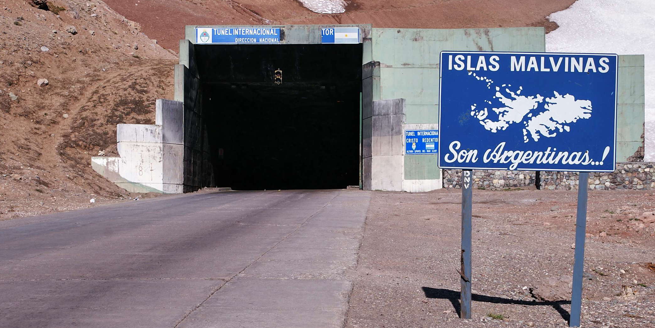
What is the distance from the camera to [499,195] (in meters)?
24.2

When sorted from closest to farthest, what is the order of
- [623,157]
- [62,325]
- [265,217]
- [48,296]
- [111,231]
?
[62,325], [48,296], [111,231], [265,217], [623,157]

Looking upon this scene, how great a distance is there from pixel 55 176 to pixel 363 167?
14215 millimetres

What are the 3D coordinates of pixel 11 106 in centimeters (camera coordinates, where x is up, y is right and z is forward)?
(282, -1558, 3088)

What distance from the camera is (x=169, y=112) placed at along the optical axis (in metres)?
29.1

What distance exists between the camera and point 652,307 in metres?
6.96

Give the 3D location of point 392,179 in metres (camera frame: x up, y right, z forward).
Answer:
(-0.75, 3.12, 29.57)

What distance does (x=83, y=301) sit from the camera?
718cm

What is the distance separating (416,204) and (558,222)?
654 centimetres

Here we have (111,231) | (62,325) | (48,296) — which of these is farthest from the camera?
(111,231)

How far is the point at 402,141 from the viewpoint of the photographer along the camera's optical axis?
29121 mm

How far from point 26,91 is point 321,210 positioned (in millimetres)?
22448

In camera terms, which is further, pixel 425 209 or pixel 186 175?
pixel 186 175

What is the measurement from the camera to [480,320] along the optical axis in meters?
6.51

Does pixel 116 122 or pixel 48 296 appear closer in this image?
pixel 48 296

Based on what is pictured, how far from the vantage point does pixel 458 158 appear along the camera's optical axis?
6.50 meters

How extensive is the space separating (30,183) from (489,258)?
58.2 feet

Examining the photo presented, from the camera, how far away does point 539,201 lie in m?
20.6

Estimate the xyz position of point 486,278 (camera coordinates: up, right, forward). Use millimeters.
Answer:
(-1586, 2199, 8572)

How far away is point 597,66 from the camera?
6542 millimetres

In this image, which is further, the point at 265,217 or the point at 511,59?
the point at 265,217

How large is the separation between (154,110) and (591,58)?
98.8ft

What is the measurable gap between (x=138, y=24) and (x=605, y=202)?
51946mm
